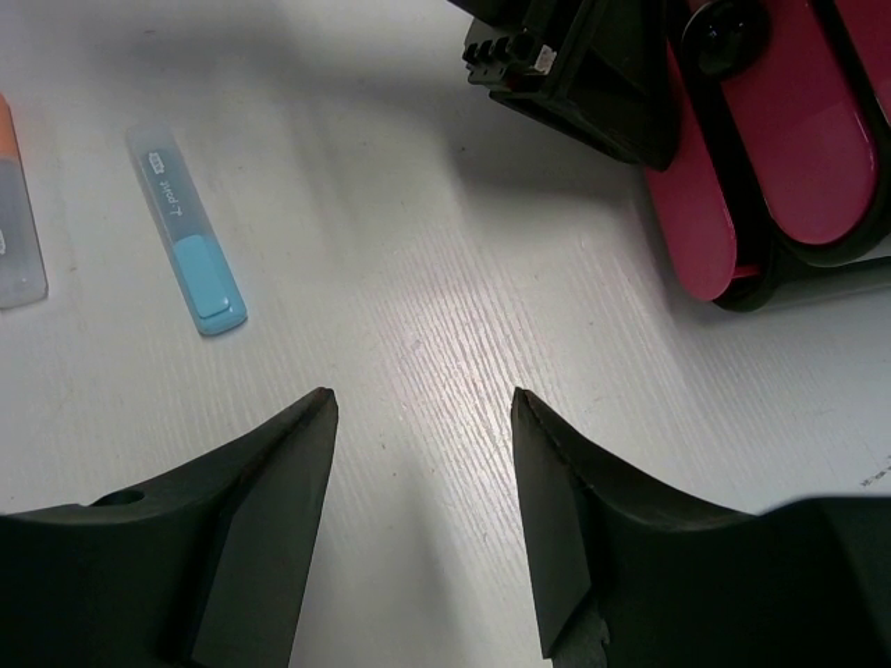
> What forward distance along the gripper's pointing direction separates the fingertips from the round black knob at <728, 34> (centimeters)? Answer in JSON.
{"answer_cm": 14.1}
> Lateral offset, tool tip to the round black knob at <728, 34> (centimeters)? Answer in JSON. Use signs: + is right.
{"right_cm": 11.4}
